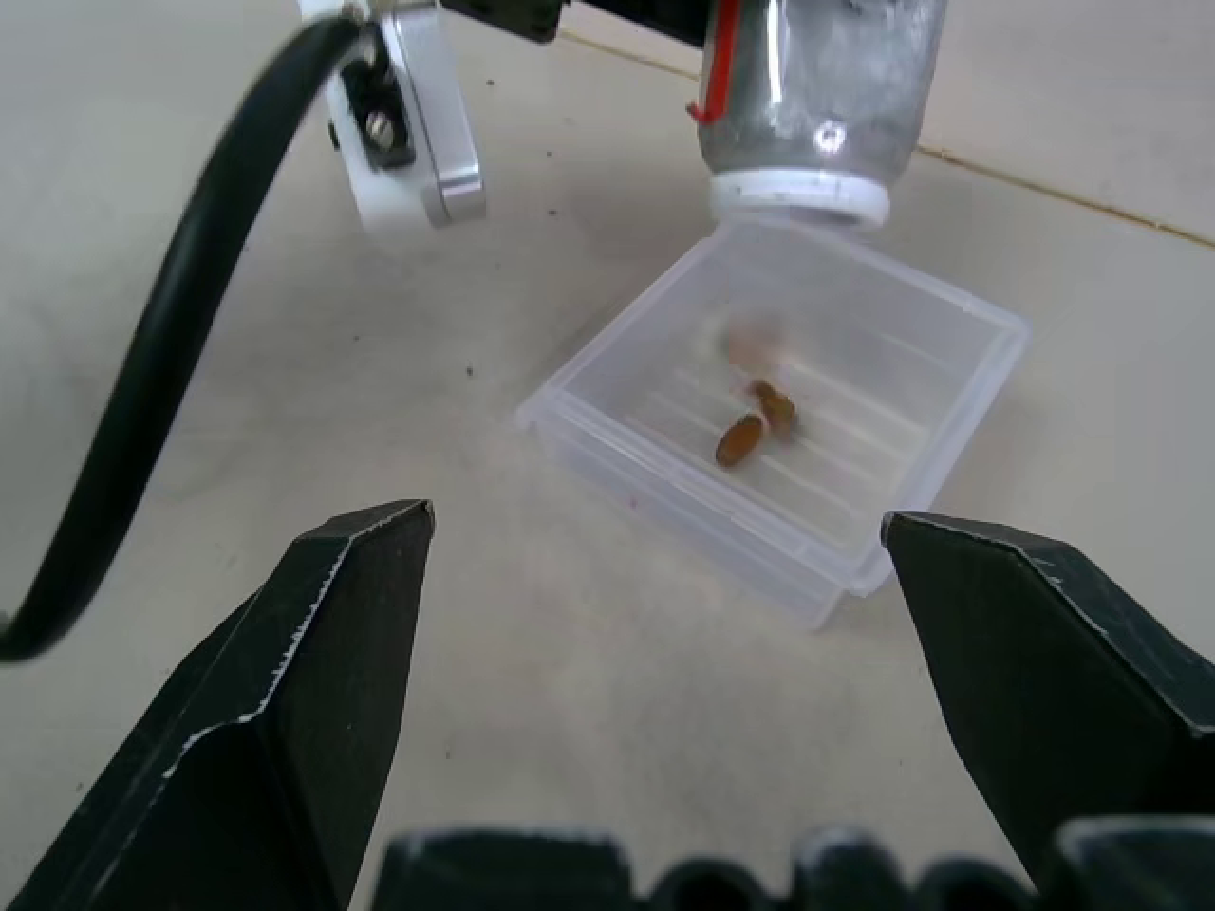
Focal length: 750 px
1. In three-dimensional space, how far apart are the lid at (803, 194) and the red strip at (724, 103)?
About 0.03 m.
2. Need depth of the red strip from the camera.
Estimated at 0.17 m.
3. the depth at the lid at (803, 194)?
0.17 m from the camera.
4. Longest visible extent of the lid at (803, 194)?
0.04 m, roughly.
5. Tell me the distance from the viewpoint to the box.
Looks like 0.24 m.
